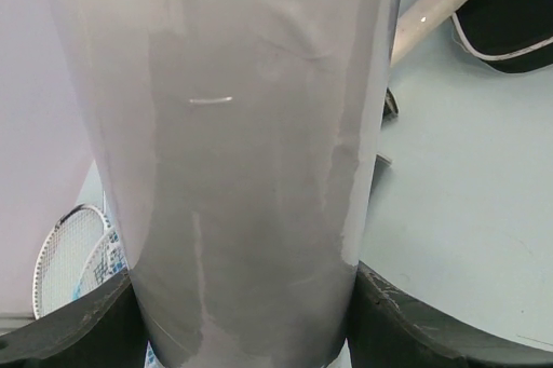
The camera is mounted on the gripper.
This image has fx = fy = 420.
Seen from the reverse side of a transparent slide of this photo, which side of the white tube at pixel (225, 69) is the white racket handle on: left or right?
left
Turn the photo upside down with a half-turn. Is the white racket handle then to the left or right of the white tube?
left
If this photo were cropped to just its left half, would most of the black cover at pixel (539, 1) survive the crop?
no
